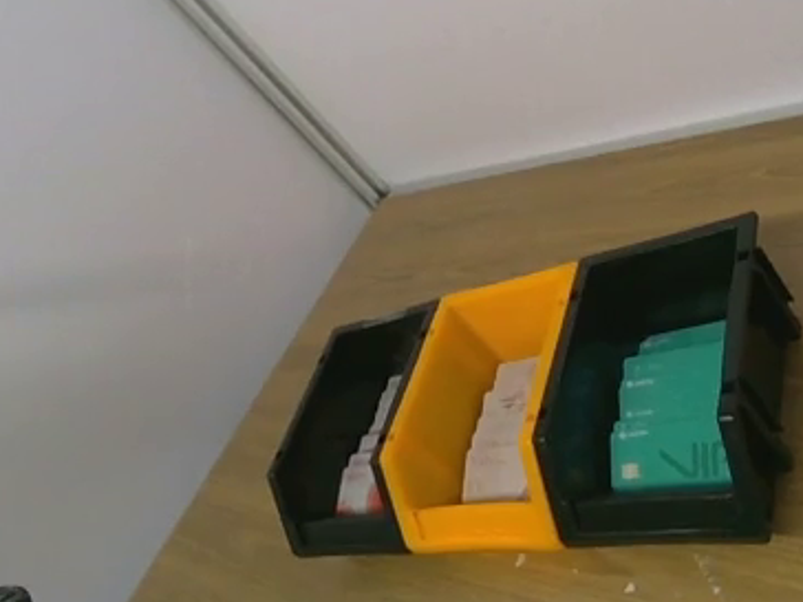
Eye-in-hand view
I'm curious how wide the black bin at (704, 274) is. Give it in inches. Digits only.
5.1
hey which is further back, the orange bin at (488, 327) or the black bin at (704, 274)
orange bin
